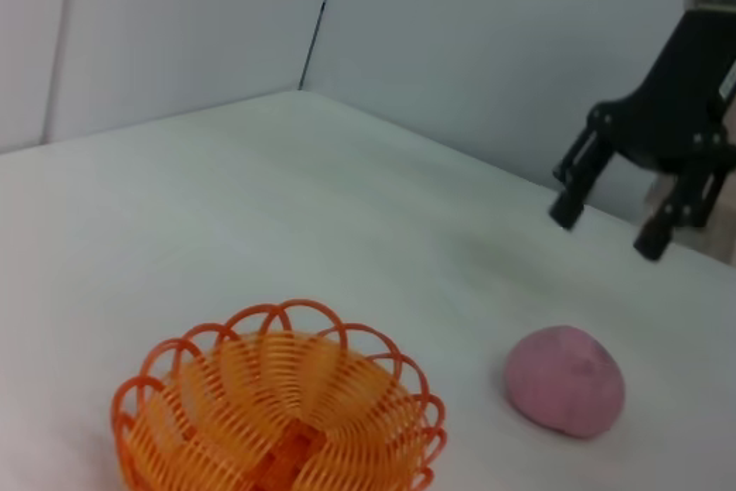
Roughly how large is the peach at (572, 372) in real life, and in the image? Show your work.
Physical span ~ 5.5 cm
Edges: (536, 422), (596, 340)
Apparent span = sqrt((596 - 536)**2 + (422 - 340)**2) = 102 px
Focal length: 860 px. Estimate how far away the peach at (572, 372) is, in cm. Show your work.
Distance = focal length * physical span / apparent span = 860 * 5.5 / 102 = 46.4 cm
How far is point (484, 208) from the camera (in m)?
0.763
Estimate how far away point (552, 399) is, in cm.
45.9
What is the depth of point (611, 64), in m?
0.832
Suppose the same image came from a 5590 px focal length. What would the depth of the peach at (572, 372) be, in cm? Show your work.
Distance = focal length * physical span / apparent span = 5590 * 5.5 / 102 = 301.4 cm
